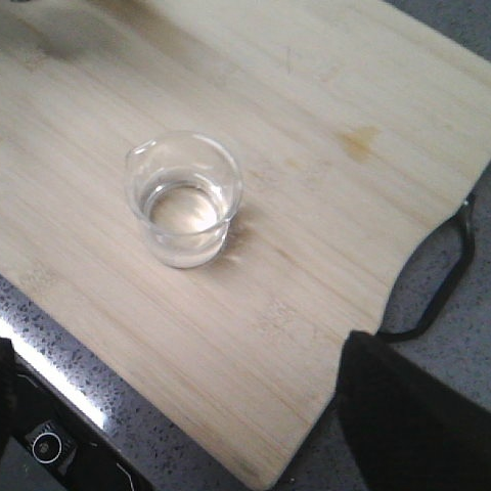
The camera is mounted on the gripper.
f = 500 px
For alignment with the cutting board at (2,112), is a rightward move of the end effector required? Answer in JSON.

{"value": false}

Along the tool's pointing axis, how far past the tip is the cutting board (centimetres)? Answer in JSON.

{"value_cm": 19.5}

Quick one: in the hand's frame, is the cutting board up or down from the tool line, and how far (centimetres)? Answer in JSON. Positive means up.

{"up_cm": 3.6}

